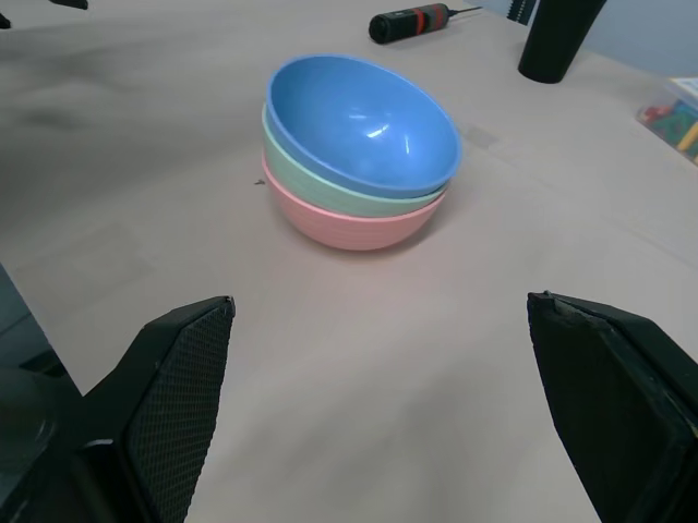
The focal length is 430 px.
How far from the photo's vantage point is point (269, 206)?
0.337m

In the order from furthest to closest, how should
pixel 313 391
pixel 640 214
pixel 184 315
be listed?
1. pixel 640 214
2. pixel 313 391
3. pixel 184 315

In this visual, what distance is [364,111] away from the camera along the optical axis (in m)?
0.344

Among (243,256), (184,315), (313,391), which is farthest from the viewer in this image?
(243,256)

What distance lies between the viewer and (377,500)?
0.674ft

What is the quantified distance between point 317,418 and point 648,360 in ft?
0.617

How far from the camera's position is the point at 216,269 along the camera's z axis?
0.288 m

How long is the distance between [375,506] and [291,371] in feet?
0.269

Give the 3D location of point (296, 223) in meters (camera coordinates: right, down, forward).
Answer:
(-0.031, -0.026, 0.290)

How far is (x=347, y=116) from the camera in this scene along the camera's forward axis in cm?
34.3

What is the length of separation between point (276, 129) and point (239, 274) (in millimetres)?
98

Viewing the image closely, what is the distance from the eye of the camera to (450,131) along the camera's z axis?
0.306m

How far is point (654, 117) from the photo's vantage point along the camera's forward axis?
1.629 feet

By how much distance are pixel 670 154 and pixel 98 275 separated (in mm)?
570

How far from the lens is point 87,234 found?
0.298m

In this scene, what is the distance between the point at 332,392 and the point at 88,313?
0.503 ft

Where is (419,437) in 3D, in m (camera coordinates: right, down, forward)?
(0.041, 0.094, 0.228)

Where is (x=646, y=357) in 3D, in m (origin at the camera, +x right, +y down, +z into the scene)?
(0.047, 0.015, 0.066)

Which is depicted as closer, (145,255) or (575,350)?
(575,350)

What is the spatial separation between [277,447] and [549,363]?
16.4cm

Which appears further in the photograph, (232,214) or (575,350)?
(232,214)

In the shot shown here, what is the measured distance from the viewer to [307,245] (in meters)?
0.312

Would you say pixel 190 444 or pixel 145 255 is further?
pixel 145 255
